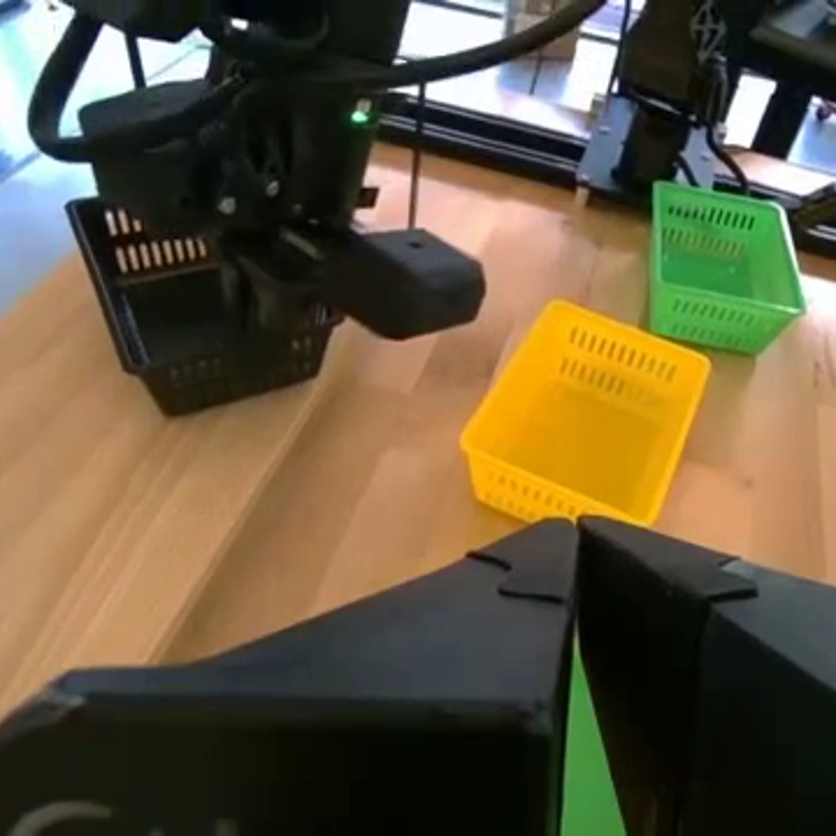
fingertips to the black basket located at (203, 363) along approach axis: 0.29 m
the black basket located at (203, 363) lateral side: Left
